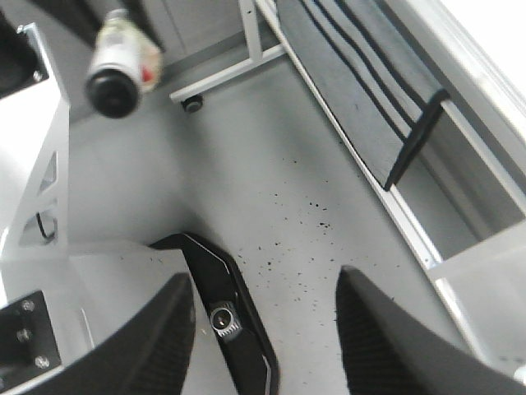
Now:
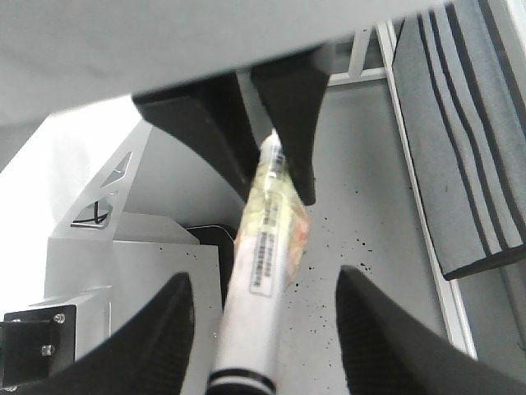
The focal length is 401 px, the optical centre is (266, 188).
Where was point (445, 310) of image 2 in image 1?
[395, 218]
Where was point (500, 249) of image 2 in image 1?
[410, 129]
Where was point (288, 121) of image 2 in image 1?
moved
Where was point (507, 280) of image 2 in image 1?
[447, 192]
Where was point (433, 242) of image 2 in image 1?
[367, 165]
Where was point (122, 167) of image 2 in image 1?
[52, 174]
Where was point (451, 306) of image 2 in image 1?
[398, 211]
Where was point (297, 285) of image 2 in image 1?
[269, 263]
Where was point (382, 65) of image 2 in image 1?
[278, 42]
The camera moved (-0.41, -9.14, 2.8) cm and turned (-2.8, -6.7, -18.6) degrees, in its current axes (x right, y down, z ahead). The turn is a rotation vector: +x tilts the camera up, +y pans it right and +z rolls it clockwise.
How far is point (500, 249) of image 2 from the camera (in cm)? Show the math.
Match in image 1: (410, 129)
Lens distortion: small
Without the rotation = (410, 129) rotated by (2.8, 6.7, 18.6) degrees = (481, 165)
Parallax in y = 165 - 249 = -84 px
Pixels from centre = 165 - 188 = -23 px
Depth = (focal length × move down - pixels from centre × move ahead) / parallax = (401 × (-9.14) - (-23) × 2.8) / (-84) = (-3665.14 - (-64.4)) / (-84) = -3600.74 / (-84) = 42.9 cm
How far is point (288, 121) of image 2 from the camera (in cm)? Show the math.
Match in image 1: it moved, so can't triangulate
Depth ≈ 12.4 cm
